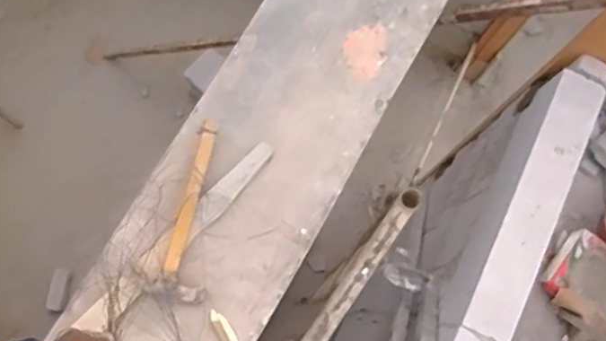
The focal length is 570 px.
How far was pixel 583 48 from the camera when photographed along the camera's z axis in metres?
1.311

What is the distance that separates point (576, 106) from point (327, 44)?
22.26 inches

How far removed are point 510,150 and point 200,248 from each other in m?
0.845

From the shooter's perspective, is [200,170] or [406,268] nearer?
[200,170]

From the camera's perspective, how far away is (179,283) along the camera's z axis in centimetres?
92.5

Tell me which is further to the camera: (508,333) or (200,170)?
(508,333)

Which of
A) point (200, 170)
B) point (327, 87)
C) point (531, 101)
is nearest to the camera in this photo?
point (200, 170)

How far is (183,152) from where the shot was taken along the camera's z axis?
3.249 ft

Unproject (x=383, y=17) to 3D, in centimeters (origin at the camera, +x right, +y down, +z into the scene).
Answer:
(15.6, -29.7, 111.4)

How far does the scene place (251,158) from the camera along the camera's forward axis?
1.001m

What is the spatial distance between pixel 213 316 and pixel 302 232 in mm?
204

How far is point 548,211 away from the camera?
4.008 feet

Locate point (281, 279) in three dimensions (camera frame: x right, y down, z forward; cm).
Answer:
(-3.7, 18.7, 96.9)

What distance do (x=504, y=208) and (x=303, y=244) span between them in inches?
19.52

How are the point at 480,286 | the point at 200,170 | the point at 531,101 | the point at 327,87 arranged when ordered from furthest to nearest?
the point at 531,101 > the point at 480,286 > the point at 327,87 > the point at 200,170

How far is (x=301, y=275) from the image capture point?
9.549 feet

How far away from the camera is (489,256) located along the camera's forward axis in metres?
1.191

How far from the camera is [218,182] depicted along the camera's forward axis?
980mm

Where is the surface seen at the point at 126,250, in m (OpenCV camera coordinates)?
(-0.286, 0.130, 0.908)

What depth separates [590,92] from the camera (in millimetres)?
1246

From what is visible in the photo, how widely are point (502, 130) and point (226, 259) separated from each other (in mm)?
973

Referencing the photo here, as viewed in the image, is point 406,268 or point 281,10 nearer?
point 281,10

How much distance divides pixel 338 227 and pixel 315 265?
22.7 centimetres
